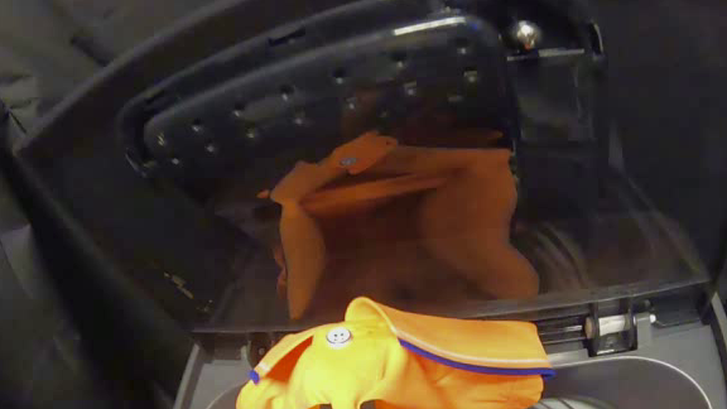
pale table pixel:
pale table not visible
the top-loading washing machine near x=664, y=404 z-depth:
6.5 in
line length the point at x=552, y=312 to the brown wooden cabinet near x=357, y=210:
not visible
